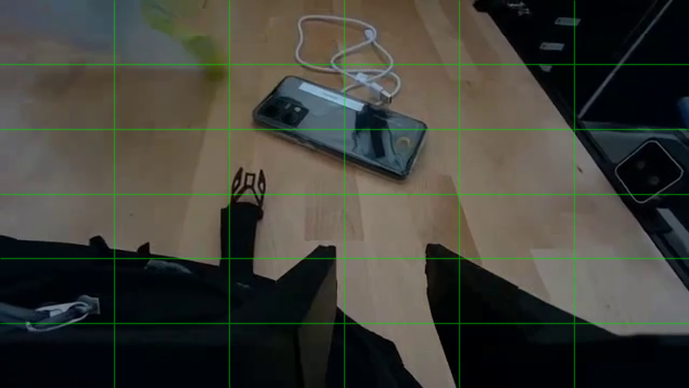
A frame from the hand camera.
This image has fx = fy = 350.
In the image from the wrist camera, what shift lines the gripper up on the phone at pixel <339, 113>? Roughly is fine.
Left by 2 cm; up by 2 cm.
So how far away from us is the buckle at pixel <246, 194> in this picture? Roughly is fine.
About 27 cm.
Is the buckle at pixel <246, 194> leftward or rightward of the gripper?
Left.
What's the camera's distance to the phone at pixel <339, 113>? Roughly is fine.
About 33 cm.
